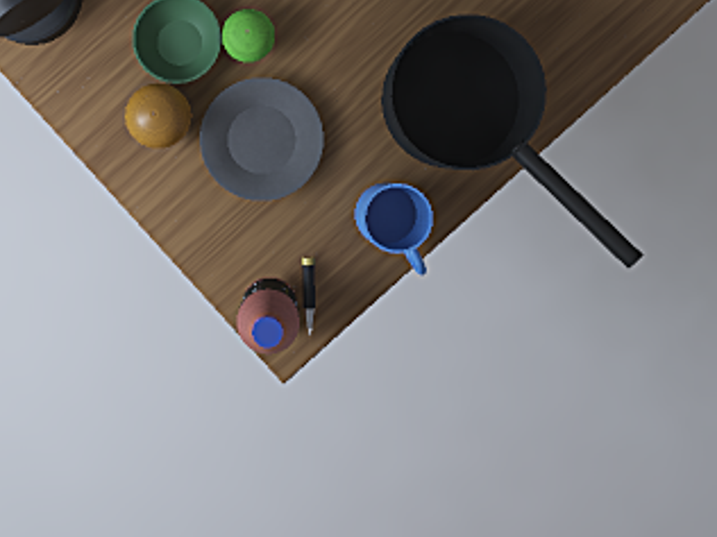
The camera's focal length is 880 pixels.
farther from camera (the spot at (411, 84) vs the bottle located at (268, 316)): spot at (411, 84)
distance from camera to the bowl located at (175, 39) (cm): 101.8
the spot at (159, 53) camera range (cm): 101.8
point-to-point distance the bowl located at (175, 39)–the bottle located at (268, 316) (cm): 36.7
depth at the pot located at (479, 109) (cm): 105.9
